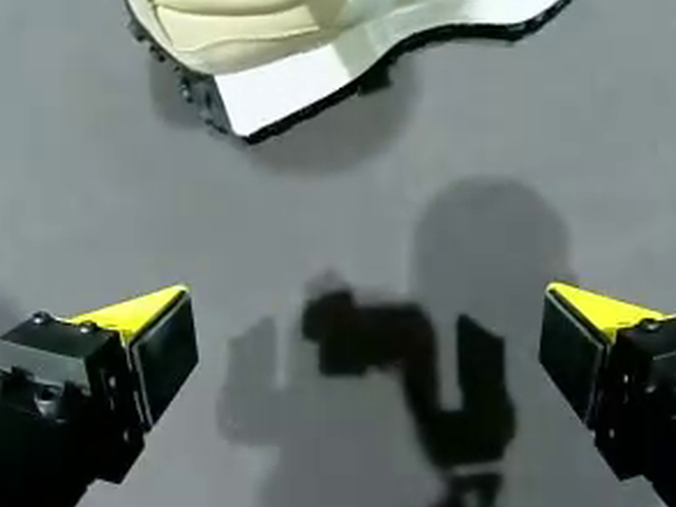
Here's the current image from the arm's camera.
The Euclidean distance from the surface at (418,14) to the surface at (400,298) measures 13.5 cm.
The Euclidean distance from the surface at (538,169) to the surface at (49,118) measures 29.3 cm.
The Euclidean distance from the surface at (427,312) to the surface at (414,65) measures 12.7 cm.
